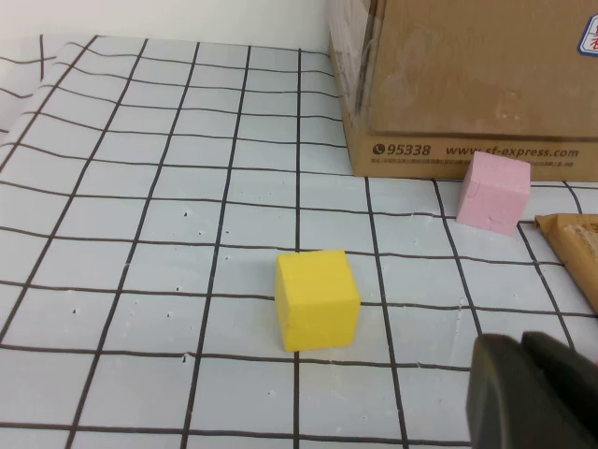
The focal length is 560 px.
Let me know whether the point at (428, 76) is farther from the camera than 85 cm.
Nope.

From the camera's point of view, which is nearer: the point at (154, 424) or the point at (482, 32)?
point at (154, 424)

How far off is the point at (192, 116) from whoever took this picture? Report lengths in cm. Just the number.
48

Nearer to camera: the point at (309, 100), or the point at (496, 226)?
point at (496, 226)

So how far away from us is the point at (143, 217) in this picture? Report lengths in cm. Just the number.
37

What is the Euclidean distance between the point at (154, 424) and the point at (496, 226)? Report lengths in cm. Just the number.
25

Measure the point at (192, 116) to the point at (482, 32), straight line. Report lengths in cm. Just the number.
24

